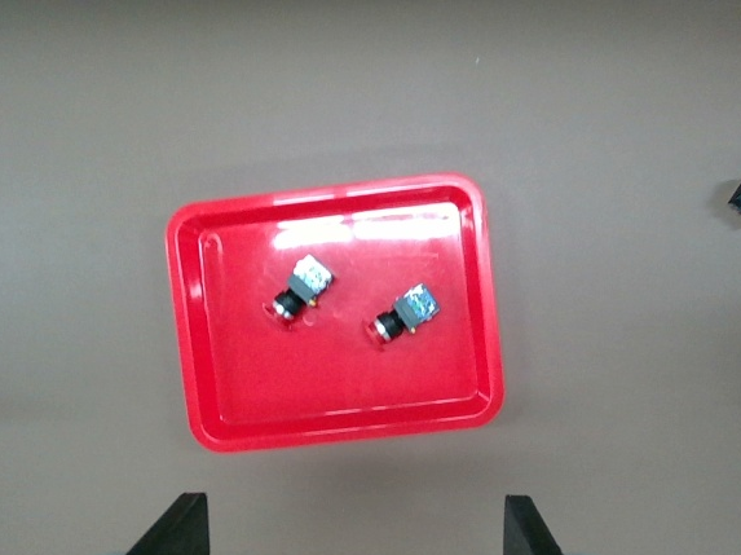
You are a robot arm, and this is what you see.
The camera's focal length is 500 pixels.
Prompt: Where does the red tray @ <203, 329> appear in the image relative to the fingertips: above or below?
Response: Above

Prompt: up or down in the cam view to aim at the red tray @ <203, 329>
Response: Up

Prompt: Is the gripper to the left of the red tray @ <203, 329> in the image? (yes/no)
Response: No

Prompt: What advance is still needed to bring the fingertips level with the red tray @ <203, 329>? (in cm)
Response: 38.1 centimeters

